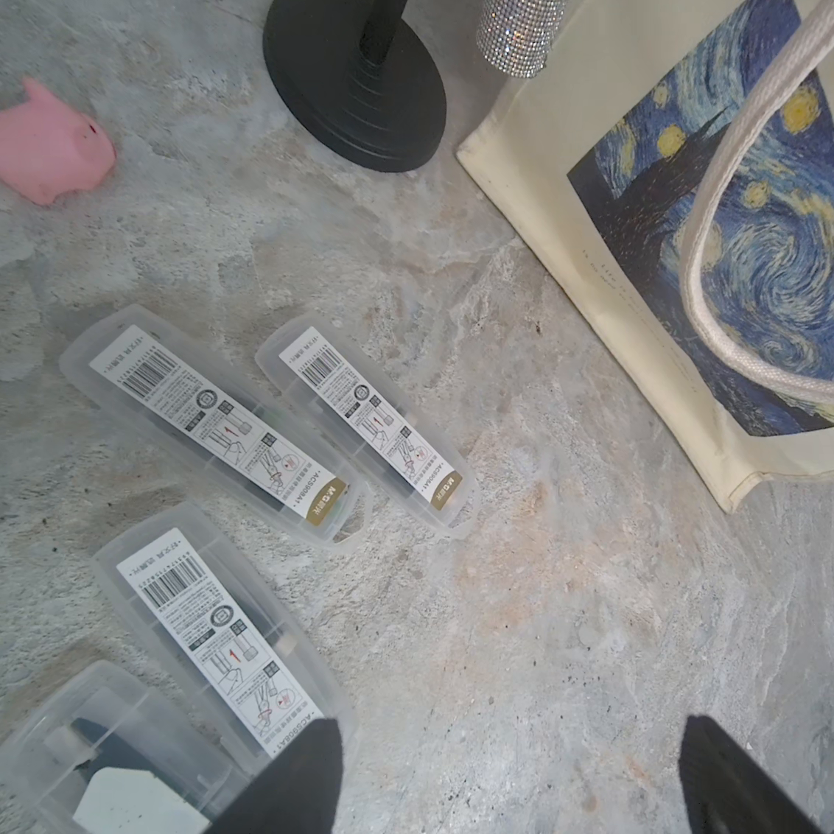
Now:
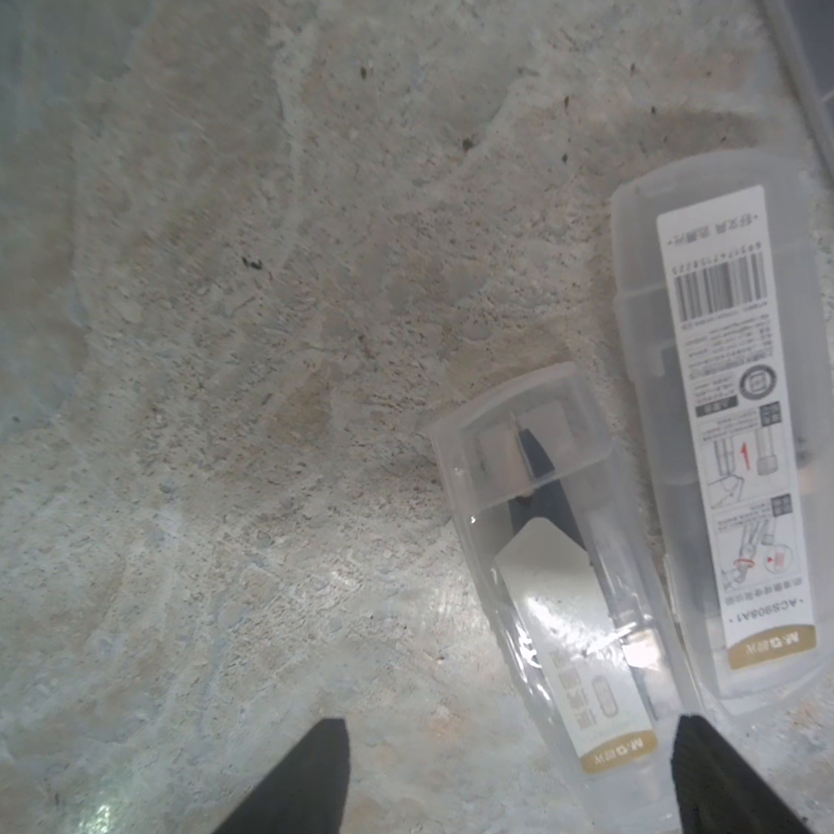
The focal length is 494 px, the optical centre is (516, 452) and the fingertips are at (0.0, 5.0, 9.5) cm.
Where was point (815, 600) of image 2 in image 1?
[324, 706]
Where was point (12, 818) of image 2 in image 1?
out of view
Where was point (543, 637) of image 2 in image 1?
out of view
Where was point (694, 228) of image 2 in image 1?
[143, 562]
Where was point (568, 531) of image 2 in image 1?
[129, 764]
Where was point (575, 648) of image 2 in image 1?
out of view
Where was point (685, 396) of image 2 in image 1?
[178, 644]
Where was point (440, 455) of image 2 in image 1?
[9, 774]
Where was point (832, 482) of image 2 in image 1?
[304, 638]
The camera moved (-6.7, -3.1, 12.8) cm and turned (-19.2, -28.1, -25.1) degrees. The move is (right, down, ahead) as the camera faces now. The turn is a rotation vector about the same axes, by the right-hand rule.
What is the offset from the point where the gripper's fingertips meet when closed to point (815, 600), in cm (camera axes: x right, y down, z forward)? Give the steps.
Same point in image 1: (324, 706)
Lens distortion: small
Corrected for the turn = (324, 706) rotated by (19.2, 28.1, 25.1) degrees = (534, 473)
Disparity in x = 534 - 815 = -281 px
Pixels from centre = 534 - 516 = 18 px
Depth = (focal length · move right - pixels from centre · move ahead) / disparity = (494 · (-6.7) - 18 · 12.8) / (-281) = (-3309.8 - 230.4) / (-281) = -3540.2 / (-281) = 12.6 cm
Right of the camera ≈ 7.7 cm
Down from the camera ≈ 3.5 cm
Offset = (right, down, depth) - fingertips = (7.7, 3.5, 12.6) - (0.0, 5.0, 9.5) = (7.7, -1.5, 3.1) cm
Would closing now pinch that exact spot? no
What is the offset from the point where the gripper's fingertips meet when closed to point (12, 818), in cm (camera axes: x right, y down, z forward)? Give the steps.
Same point in image 1: out of view, so can't triangulate
Depth ≈ 14.6 cm
Right of the camera ≈ -15.0 cm
Down from the camera ≈ 10.2 cm
Offset = (right, down, depth) - fingertips = (-15.0, 10.2, 14.6) - (0.0, 5.0, 9.5) = (-15.0, 5.2, 5.1) cm
Would closing now pinch that exact spot? no
